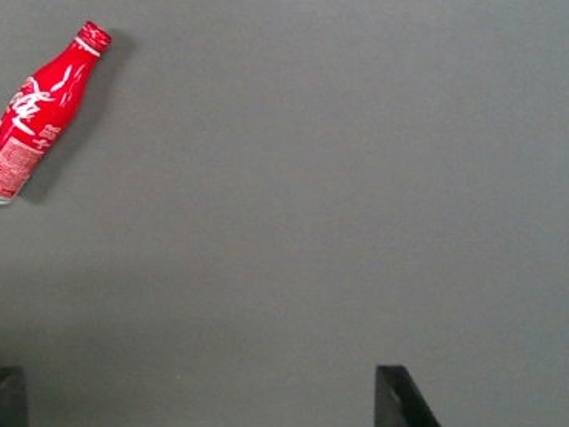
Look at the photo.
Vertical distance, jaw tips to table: 0.43 metres
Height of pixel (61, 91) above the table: 0.05 metres
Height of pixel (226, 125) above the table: 0.00 metres
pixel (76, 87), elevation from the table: 0.04 metres
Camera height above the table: 0.57 metres
